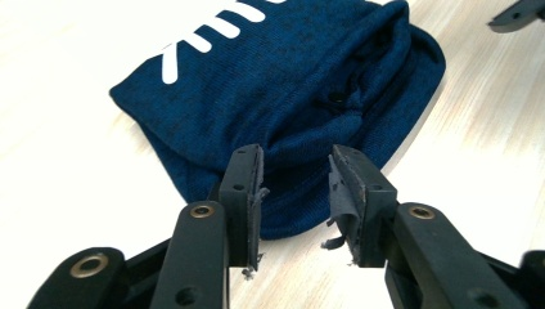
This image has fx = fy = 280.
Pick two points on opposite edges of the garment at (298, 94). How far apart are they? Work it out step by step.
Physical size ≈ 20.0 cm
Endpoints: (175, 183), (408, 16)
Apparent size = √((408 − 175)² + (183 − 16)²) = 287 px
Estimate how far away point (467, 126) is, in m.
0.208
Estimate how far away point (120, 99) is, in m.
0.186
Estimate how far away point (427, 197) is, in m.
0.185
